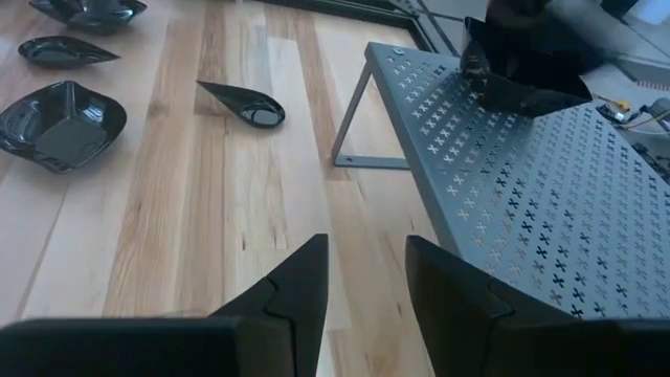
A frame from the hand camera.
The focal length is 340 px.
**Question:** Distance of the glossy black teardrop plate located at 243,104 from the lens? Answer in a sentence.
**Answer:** Looking through the camera, the glossy black teardrop plate located at 243,104 is about 37.5 cm away.

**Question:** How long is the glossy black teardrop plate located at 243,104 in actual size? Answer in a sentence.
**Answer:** The true length of the glossy black teardrop plate located at 243,104, not its pixel size, is 9.6 cm.

